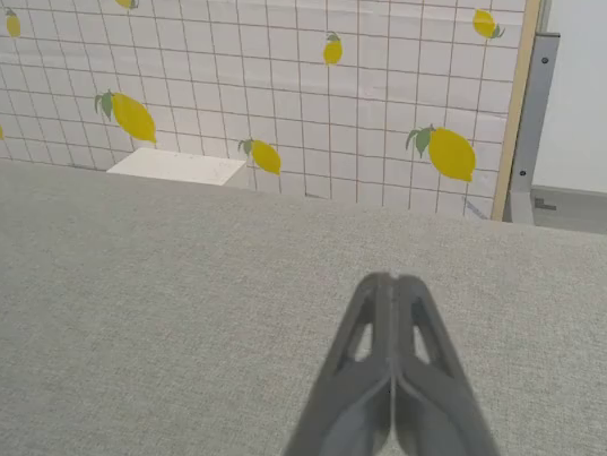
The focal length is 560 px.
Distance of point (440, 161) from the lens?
921 millimeters.
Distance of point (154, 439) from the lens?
263 millimeters.
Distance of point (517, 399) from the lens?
265 millimeters.
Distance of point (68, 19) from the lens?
1021 millimeters.
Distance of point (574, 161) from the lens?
1015 millimeters.
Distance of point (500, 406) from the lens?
262 millimeters.
